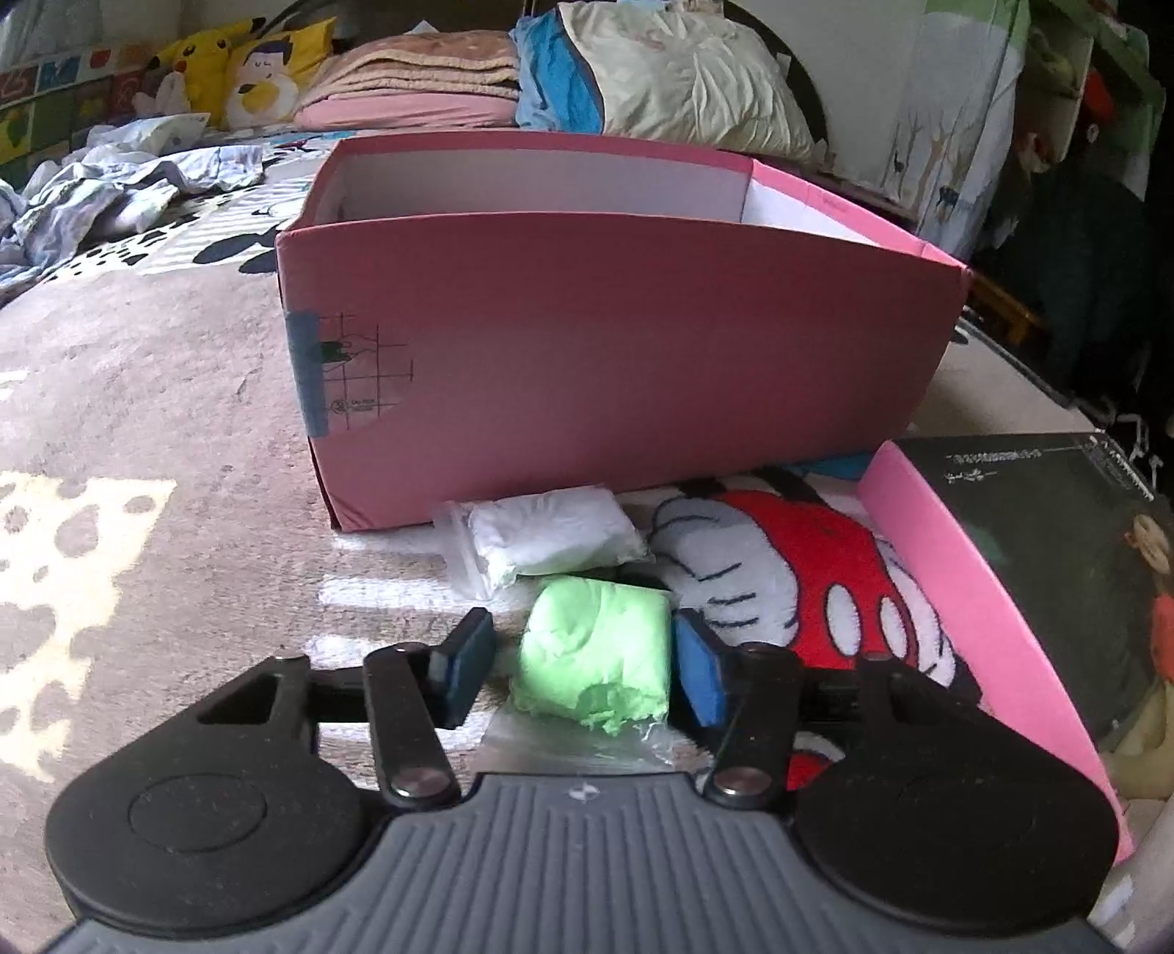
In a horizontally flipped copy of this photo, which side would the pink box lid be on compared with the white packet at 549,540, right or left?
left
If a lidar swept both from the same distance, which of the open pink box at 624,351 or the white packet at 549,540 would it hit with fewer beams?
the white packet
Which horizontal direction in the camera image points from the pink box lid toward the white packet at 549,540: right or left?
left
Is it false that the white packet at 549,540 is smaller than the open pink box at 624,351 in real life?
no
